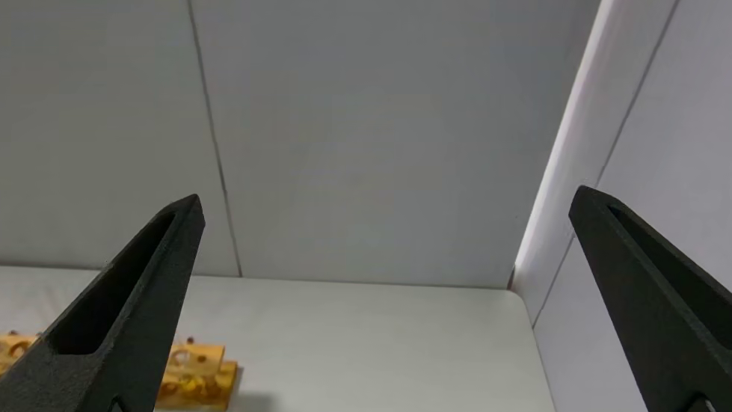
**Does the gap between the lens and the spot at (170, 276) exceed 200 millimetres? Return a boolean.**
false

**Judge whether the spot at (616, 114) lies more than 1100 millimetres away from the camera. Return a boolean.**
false

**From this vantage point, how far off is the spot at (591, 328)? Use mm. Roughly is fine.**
about 507 millimetres

